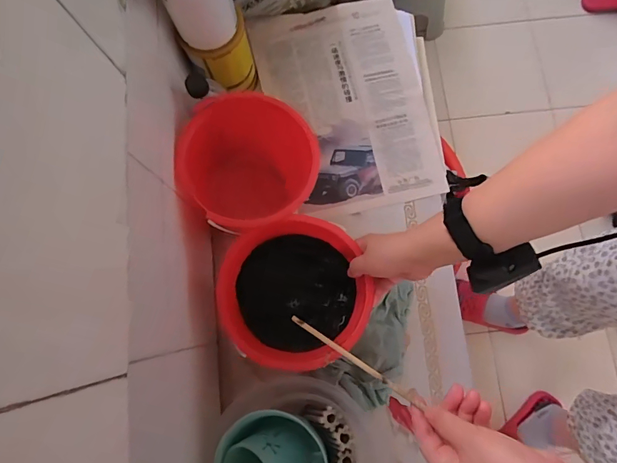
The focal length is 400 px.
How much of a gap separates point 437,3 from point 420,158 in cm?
67.1

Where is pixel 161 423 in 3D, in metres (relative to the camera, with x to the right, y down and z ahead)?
(-0.181, 0.235, 0.491)

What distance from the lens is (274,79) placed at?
70.9 centimetres

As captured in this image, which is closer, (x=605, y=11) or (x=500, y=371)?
(x=500, y=371)

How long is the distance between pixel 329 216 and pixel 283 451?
36.0 cm

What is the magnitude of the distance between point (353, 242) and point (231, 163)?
0.278 m

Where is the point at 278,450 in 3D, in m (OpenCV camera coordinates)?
(-0.036, 0.263, 0.482)

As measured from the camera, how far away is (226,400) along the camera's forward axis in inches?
23.23

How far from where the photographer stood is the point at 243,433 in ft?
1.644

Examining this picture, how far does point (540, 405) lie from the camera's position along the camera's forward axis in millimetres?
938

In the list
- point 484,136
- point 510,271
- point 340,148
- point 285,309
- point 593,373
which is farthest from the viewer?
point 484,136

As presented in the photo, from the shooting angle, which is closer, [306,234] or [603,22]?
[306,234]

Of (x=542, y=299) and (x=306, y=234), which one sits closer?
(x=306, y=234)

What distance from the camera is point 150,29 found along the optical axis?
516 mm

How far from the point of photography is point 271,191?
0.700 m

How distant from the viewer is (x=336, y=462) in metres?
0.512

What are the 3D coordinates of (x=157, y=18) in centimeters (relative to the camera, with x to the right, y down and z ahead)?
(-19.6, -27.5, 51.9)

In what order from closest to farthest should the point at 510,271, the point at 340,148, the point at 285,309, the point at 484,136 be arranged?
1. the point at 510,271
2. the point at 285,309
3. the point at 340,148
4. the point at 484,136

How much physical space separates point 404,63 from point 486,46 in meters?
0.703

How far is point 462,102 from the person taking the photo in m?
1.226

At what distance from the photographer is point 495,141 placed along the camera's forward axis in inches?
45.35

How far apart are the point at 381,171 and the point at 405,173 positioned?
4.2cm

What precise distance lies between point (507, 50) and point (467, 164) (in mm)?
429
